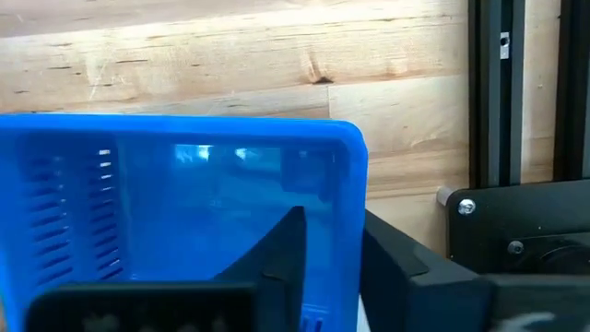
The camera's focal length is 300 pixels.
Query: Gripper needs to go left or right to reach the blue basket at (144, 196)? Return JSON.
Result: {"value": "left"}
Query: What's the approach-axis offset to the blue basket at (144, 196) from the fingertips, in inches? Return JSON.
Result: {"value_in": 2.7}
